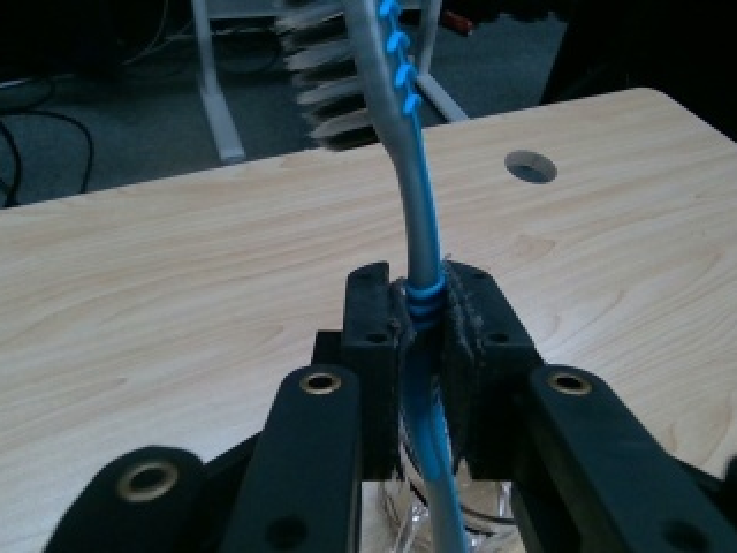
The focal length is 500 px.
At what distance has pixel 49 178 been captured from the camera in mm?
1331

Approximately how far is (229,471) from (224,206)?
0.355m

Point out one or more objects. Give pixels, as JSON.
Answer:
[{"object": "toothbrush", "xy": [415, 231]}]

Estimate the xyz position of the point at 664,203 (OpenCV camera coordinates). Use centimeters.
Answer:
(27.0, -6.6, 45.5)

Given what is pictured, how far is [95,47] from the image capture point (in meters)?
1.390

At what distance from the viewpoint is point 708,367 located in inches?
13.53

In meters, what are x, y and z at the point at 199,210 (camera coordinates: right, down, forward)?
(-0.132, -0.051, 0.390)

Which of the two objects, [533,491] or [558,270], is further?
[558,270]

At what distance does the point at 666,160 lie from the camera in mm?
501

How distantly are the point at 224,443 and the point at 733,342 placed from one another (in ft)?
1.171

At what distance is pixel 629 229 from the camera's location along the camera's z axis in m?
0.427

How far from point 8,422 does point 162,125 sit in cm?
143.3

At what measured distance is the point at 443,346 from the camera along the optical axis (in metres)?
0.101

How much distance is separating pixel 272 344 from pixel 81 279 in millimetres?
141

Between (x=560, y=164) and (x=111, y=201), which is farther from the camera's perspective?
(x=560, y=164)

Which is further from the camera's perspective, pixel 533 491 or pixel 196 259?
pixel 196 259

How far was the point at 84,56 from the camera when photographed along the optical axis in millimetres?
1439

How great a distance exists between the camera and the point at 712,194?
0.471m
